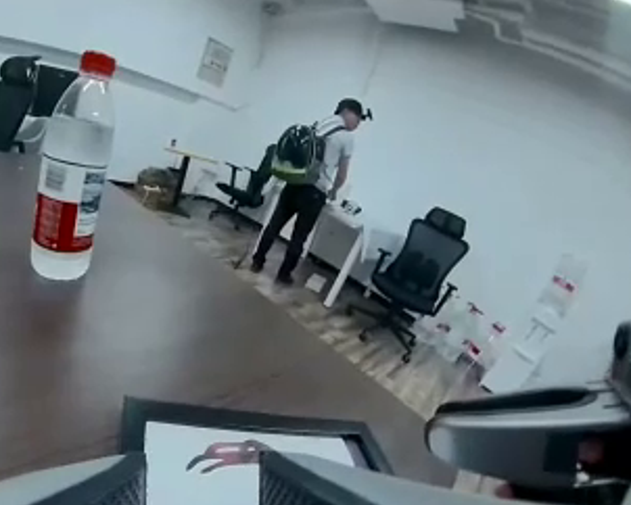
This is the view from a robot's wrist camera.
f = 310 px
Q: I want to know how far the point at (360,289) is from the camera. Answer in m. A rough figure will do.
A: 3.6 m.
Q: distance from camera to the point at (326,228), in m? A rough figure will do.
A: 3.8 m.
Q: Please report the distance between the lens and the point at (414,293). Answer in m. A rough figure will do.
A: 2.6 m.
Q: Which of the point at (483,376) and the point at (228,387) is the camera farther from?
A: The point at (483,376).
